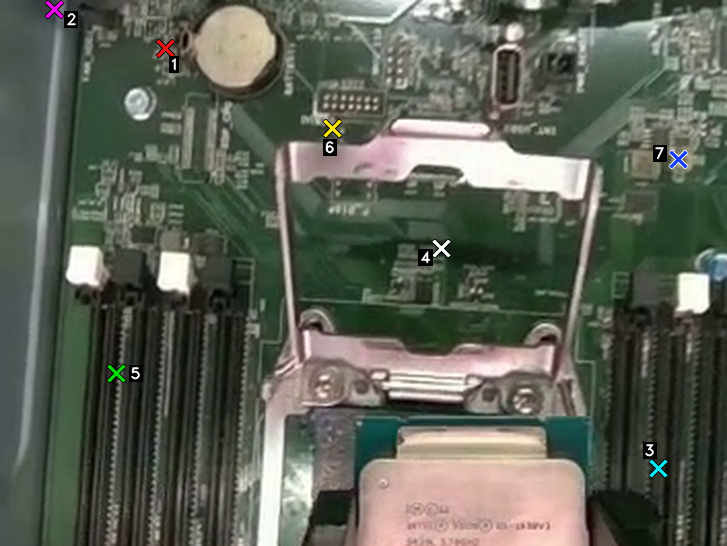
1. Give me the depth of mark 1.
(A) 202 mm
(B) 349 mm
A
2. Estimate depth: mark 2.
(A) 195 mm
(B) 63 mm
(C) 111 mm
A
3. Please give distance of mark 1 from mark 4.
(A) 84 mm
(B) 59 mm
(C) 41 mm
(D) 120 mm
A
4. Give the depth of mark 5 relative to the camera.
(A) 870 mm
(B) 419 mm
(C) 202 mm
C
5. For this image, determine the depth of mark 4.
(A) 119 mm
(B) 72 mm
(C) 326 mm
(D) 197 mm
D
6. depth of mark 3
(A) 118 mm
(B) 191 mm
B
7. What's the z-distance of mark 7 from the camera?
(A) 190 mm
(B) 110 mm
A
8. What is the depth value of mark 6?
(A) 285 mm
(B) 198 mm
B
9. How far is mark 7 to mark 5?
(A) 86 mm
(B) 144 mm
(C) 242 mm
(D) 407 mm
B
